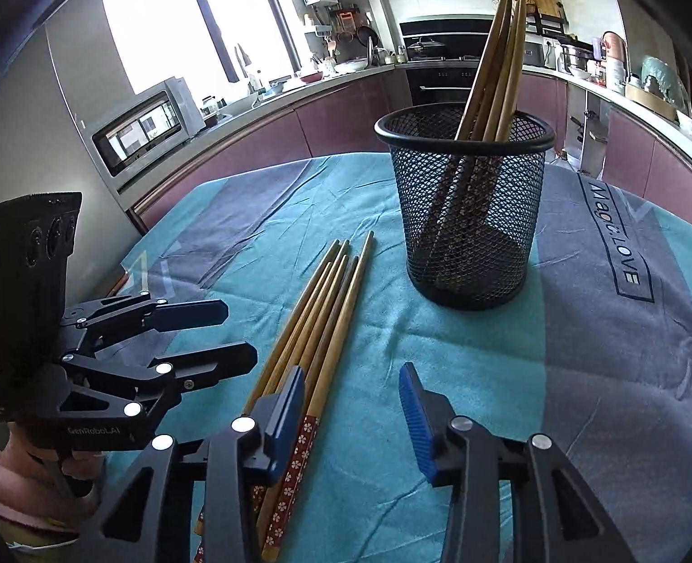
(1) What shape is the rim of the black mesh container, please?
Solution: The rim is round.
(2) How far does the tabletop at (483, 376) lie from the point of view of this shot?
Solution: 11.4 cm
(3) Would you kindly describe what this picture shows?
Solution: Black gripper jaws are positioned over a blue and grey cloth with a bundle of chopsticks and a black mesh holder containing more sticks, with a kitchen in the background.
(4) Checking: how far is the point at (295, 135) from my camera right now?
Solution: 94.6 cm
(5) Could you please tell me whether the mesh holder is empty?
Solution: No, it isn't.
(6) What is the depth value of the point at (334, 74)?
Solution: 152.9 cm
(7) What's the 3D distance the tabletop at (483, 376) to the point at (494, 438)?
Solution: 5.7 cm
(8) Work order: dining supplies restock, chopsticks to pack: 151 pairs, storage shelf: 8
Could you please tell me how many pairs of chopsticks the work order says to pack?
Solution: The work order says to pack 151 pairs of chopsticks.
